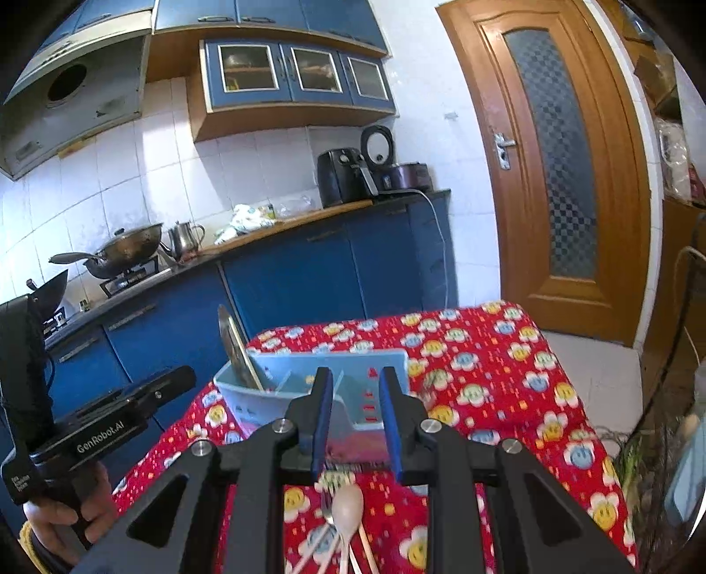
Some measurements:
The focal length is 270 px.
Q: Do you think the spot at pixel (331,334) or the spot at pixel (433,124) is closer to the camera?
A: the spot at pixel (331,334)
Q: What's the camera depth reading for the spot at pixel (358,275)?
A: 102.3 cm
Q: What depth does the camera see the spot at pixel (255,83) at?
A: 76.0 cm
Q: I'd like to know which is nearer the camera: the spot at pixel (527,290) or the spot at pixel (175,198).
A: the spot at pixel (175,198)
